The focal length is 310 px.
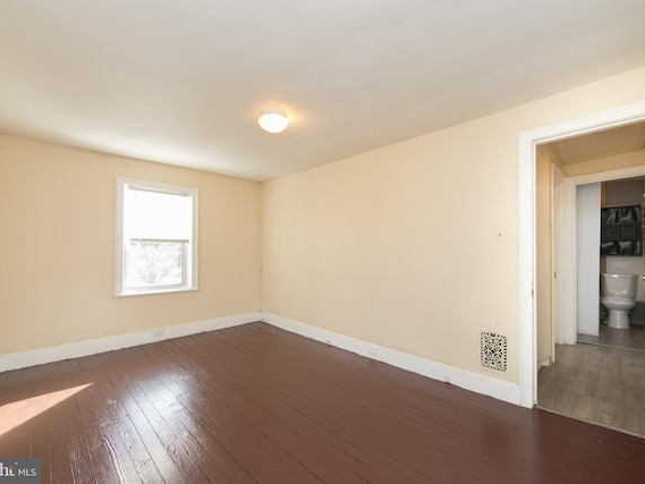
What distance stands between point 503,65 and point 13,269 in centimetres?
479

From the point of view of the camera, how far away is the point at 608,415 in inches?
89.4

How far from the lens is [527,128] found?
245 cm

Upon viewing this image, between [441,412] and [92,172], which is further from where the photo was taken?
[92,172]

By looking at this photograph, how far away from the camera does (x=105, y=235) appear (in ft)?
12.4

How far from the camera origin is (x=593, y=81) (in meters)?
2.12

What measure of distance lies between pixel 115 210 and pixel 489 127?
427cm

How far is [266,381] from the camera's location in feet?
9.63

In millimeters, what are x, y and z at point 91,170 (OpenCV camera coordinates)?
(-2769, -858, 3689)

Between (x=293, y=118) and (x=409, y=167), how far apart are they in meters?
1.33

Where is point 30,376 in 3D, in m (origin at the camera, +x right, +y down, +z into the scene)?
(-2.86, 1.32, 3.02)

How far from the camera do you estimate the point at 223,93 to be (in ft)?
7.58

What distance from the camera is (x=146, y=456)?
189 cm

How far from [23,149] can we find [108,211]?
96 cm

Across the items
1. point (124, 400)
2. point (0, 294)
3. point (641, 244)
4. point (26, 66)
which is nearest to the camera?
point (26, 66)

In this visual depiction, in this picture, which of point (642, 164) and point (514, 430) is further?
point (642, 164)

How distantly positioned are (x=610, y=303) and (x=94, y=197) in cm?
741

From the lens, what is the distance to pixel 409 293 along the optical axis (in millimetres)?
3221

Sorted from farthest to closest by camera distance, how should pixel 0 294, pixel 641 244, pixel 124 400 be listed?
1. pixel 641 244
2. pixel 0 294
3. pixel 124 400

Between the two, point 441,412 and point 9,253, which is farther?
point 9,253

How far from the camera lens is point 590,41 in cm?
170

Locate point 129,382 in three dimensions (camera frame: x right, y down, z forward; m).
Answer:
(-1.82, 1.33, 2.90)

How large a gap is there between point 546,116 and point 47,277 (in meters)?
5.10
